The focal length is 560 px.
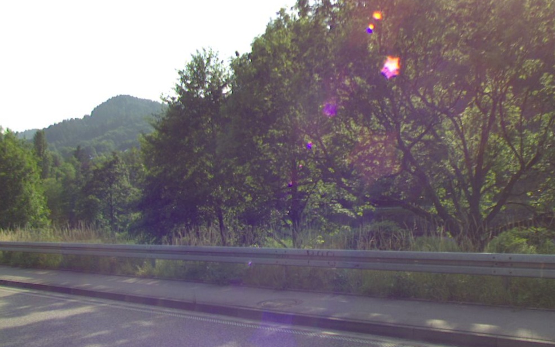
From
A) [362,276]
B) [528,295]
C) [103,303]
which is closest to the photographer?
[528,295]

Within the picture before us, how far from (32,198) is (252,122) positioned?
44.9m

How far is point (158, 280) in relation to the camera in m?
12.4

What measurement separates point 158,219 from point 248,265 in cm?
1548

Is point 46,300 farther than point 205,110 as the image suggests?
No

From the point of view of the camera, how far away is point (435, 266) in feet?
28.1

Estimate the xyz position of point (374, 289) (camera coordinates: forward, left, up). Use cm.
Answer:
(924, -160, -186)

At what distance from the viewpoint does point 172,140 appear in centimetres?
2647

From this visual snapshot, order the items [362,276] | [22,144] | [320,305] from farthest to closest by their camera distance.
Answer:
[22,144], [362,276], [320,305]

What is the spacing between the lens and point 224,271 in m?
11.7

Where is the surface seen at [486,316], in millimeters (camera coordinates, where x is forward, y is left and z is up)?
(7375, -2760, -1836)

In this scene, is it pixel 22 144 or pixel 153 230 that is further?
pixel 22 144

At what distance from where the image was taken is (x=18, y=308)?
399 inches

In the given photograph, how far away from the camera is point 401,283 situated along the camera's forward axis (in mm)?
9027

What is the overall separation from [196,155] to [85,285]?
49.2 ft

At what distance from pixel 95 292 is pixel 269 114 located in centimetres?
1320

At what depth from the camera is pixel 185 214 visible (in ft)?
83.4

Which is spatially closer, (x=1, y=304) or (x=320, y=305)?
(x=320, y=305)

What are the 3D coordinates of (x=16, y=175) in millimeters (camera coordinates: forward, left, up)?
(65432, 30575, -235)

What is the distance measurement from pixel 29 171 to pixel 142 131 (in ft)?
137

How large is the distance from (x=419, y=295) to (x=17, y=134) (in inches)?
2768

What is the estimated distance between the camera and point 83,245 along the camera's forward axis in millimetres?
16208

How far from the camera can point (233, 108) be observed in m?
21.8
